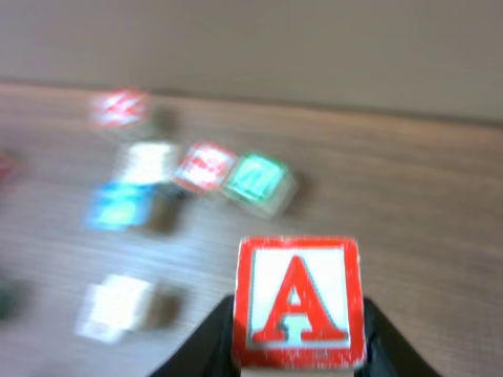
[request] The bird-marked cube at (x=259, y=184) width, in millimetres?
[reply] 47mm
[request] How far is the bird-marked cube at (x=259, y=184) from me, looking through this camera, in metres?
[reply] 0.224m
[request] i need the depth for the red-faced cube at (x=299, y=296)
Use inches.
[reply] 3.2in
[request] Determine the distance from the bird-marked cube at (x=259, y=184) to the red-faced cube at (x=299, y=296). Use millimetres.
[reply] 149mm
